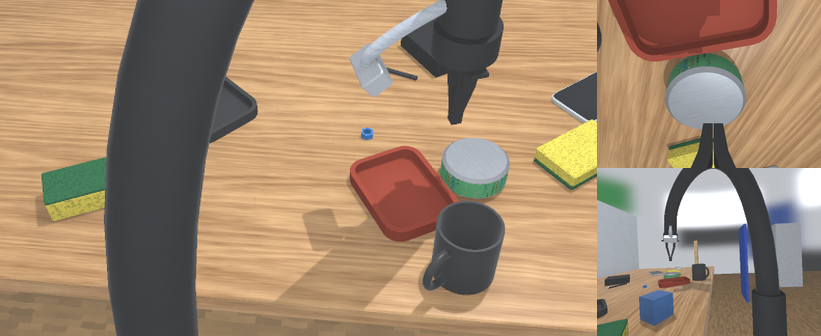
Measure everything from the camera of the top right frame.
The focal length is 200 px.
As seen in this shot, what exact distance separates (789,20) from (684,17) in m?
0.101

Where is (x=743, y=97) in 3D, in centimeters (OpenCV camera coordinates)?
(3.6, 1.4, 20.7)

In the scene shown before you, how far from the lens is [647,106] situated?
25.4 cm

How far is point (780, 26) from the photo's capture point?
200 mm

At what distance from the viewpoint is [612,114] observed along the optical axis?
26.0cm

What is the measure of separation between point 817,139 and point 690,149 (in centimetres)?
19.0

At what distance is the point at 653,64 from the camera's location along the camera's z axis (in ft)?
0.722

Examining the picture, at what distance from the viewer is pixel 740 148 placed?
0.308 m

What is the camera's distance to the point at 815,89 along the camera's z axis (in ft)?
0.811

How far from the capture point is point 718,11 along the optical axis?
0.614 ft

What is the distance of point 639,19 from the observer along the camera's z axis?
0.189 metres

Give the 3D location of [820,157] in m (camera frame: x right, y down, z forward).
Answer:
(0.183, 0.121, 0.329)

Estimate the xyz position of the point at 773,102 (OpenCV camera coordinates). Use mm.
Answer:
(82, 24, 257)

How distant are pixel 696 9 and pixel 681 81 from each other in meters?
0.067

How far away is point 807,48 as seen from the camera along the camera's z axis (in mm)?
215
